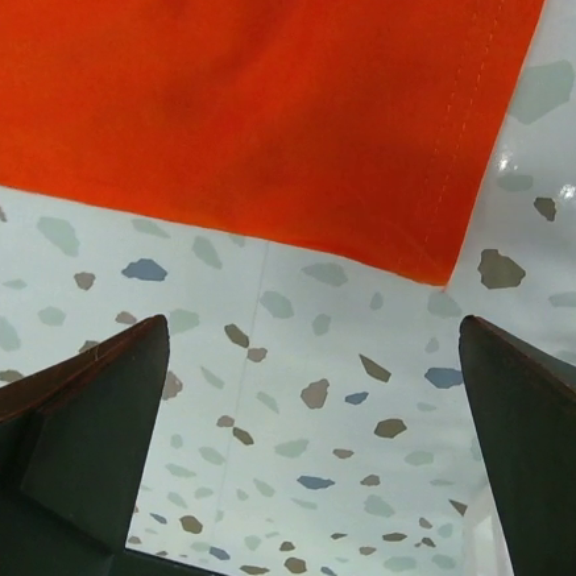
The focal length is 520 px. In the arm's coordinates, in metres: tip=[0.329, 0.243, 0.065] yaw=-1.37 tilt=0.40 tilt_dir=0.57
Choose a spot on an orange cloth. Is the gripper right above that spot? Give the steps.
Orange cloth: at (297, 94)
Where the gripper would land: (335, 250)
Gap right in the image ≈ -0.013 m
Gap up in the image ≈ 0.056 m
Image right, in the arm's axes = (cos(yaw), sin(yaw)) = (cos(-1.37), sin(-1.37)) = (0.199, -0.980)
Image up, in the arm's axes = (-sin(yaw), cos(yaw)) = (0.980, 0.199)
Move = gap right × image right + gap up × image up = -0.013 × (0.199, -0.980) + 0.056 × (0.980, 0.199) = (0.052, 0.024) m
New position = tip + move = (0.329, 0.243) + (0.052, 0.024) = (0.381, 0.267) m
Length of the move = √(0.052² + 0.024²) = 0.057 m
Lined up (within 0.02 m)? 0.057 ≥ 0.02, so no
